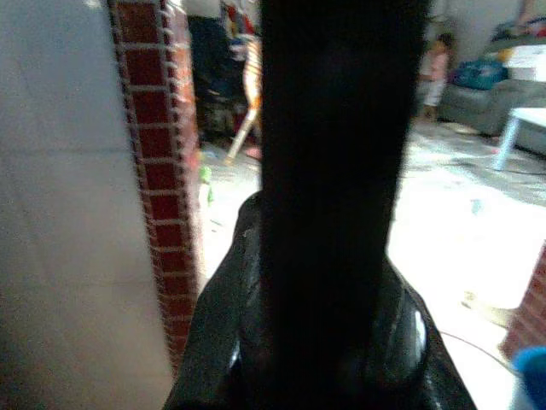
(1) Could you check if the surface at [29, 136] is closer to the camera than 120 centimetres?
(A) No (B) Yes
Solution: (B) Yes
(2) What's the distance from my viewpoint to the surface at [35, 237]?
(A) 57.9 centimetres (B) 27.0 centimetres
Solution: (A) 57.9 centimetres
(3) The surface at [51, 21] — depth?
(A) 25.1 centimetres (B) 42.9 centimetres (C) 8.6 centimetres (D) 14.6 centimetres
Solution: (B) 42.9 centimetres
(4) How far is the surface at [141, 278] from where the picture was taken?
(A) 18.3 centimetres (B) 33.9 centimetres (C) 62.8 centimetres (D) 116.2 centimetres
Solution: (C) 62.8 centimetres
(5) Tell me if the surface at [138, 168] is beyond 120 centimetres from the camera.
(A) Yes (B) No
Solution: (B) No
